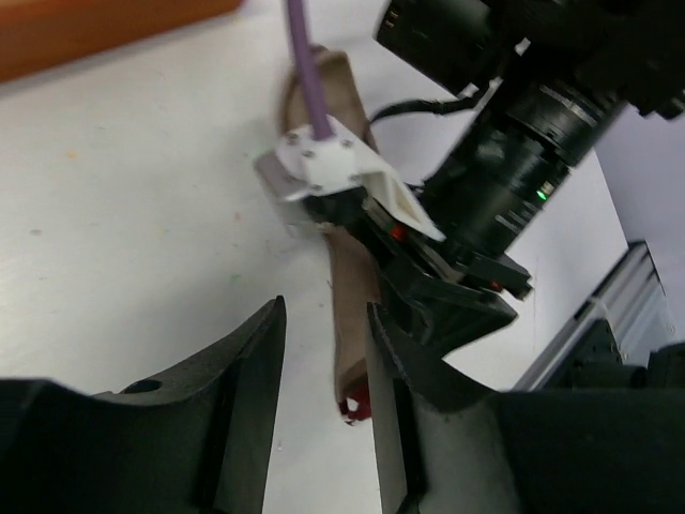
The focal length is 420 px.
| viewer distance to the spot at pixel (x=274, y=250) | 28 centimetres |
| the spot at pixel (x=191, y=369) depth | 8 centimetres |
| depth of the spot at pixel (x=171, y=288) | 24 centimetres |
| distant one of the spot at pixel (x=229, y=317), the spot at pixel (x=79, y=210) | the spot at pixel (x=229, y=317) |
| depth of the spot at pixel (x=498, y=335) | 40 centimetres |
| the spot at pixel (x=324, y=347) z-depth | 29 centimetres |
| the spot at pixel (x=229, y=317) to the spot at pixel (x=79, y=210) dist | 10 centimetres |
